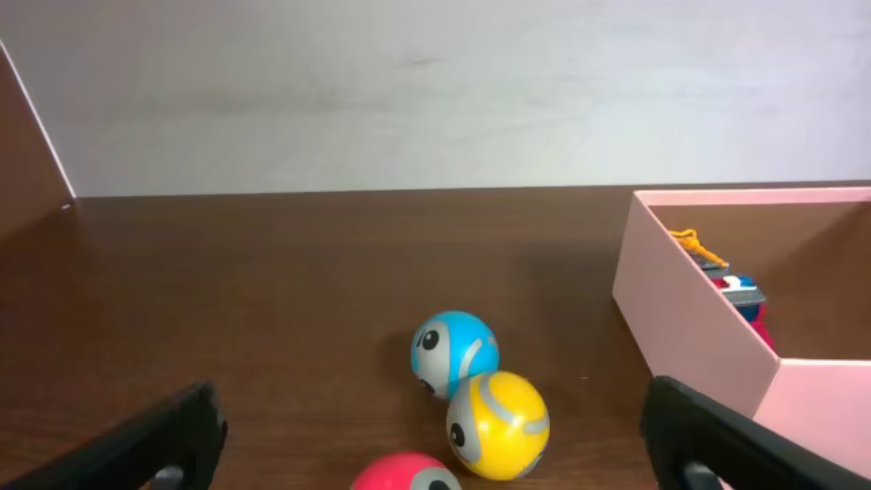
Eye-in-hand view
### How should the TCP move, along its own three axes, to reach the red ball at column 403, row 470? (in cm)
Left 1.5 cm, then down 11.0 cm, then forward 6.6 cm.

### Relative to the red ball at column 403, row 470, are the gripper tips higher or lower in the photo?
Higher.

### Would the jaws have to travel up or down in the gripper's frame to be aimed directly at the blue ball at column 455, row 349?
Down.

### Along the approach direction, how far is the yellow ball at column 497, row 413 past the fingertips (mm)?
Approximately 99 mm.

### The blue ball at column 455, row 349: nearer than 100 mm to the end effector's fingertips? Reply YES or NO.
NO.

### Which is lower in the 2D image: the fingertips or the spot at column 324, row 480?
The spot at column 324, row 480.

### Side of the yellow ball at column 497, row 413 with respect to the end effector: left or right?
Right.

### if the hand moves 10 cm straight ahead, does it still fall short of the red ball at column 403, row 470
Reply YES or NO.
NO.

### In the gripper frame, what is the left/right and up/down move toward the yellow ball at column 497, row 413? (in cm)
Right 3.2 cm, then down 10.9 cm.

